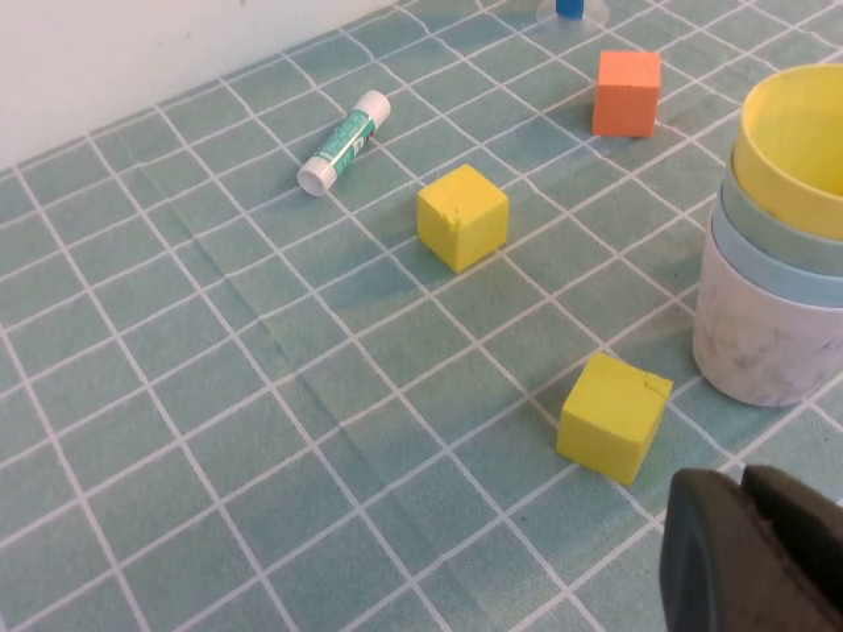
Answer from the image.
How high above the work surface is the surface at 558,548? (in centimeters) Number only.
0.0
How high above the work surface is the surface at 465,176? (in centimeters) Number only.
3.8
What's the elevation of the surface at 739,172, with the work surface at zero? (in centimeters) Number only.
11.7
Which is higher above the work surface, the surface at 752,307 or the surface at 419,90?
surface at 752,307
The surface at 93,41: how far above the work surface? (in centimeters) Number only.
5.4
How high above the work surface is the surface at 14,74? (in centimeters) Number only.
5.5
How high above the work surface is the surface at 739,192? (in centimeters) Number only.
11.2
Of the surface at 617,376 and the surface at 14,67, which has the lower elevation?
surface at 617,376
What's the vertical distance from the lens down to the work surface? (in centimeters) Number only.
31.7
